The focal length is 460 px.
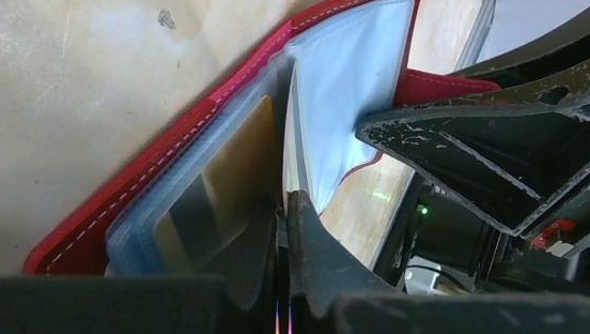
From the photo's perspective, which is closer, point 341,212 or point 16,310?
point 16,310

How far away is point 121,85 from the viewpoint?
0.095 metres

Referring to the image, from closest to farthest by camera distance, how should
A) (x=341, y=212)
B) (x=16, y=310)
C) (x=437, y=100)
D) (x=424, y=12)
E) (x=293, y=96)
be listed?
(x=16, y=310) → (x=293, y=96) → (x=437, y=100) → (x=341, y=212) → (x=424, y=12)

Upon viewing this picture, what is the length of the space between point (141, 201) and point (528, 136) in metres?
0.141

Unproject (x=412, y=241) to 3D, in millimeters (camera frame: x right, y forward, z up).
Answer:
(103, 415, -65)

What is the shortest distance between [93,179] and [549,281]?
1.185 ft

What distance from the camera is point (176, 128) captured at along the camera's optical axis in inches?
4.37

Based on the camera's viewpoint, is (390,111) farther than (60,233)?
Yes

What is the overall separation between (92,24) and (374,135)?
0.450 ft

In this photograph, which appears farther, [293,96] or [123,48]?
[293,96]

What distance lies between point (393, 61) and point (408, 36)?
1.1cm

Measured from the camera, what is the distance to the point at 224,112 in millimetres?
127

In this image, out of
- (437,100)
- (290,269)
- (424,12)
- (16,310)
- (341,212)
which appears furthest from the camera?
(424,12)

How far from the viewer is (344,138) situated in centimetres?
19.8

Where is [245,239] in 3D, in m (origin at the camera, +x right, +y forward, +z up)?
(-0.011, 0.102, -0.016)

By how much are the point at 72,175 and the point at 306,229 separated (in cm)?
5.2

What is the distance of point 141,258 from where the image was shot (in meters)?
0.102

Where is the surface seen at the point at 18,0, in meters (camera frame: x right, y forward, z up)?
(-0.044, 0.071, 0.027)

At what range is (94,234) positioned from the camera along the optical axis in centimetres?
9.7

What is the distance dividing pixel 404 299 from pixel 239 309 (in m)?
0.015

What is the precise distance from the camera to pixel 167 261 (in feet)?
0.365

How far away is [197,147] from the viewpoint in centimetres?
11.7

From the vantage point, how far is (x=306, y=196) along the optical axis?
13.7 centimetres
